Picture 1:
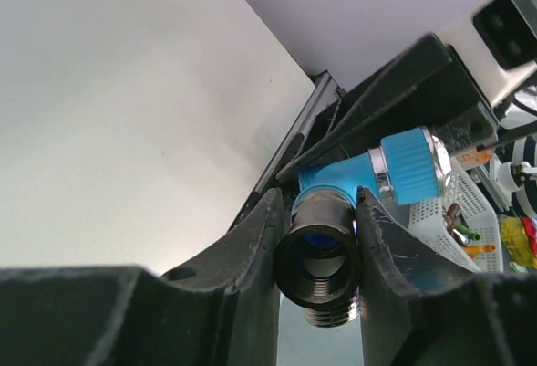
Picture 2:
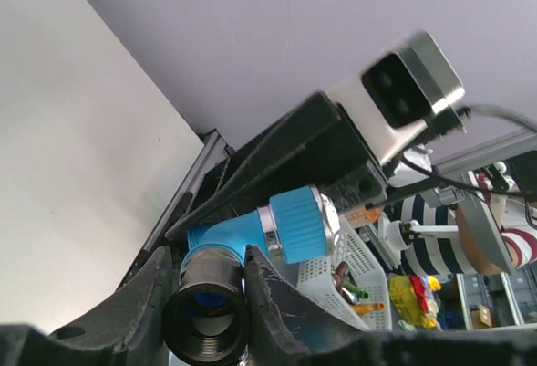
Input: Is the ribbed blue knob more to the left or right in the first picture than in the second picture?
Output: right
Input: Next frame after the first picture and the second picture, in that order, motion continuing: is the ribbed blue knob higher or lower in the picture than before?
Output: lower
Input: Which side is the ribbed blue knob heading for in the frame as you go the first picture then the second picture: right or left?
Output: left
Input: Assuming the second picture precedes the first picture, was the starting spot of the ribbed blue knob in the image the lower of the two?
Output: yes
